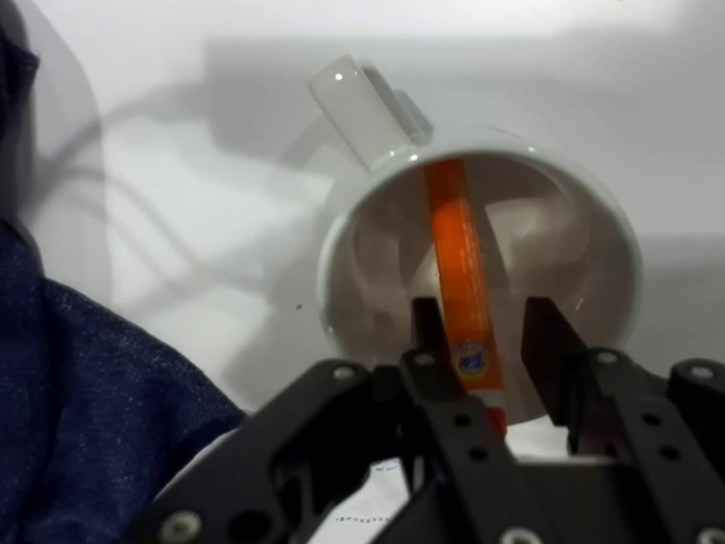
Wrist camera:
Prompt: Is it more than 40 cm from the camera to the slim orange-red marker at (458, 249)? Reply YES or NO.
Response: NO

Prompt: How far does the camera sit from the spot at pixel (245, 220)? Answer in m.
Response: 0.262 m

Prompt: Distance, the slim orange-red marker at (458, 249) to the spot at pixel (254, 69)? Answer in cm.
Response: 11.7 cm

